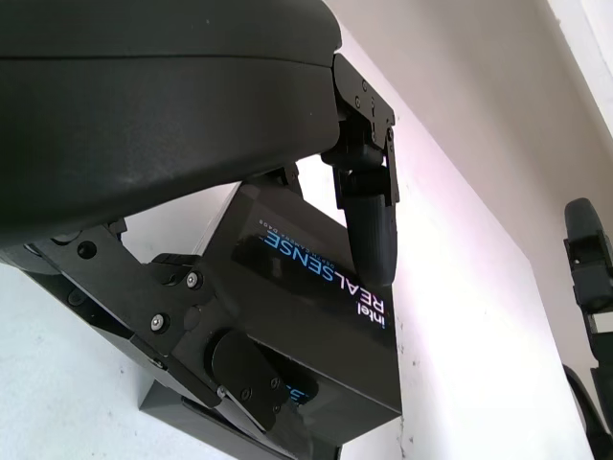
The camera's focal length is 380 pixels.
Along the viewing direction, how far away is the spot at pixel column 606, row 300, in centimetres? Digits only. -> 25.3
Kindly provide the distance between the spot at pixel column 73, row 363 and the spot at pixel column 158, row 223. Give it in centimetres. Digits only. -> 7.1
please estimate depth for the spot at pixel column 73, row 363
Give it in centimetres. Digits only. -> 13.8
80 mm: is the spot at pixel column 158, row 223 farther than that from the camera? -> yes
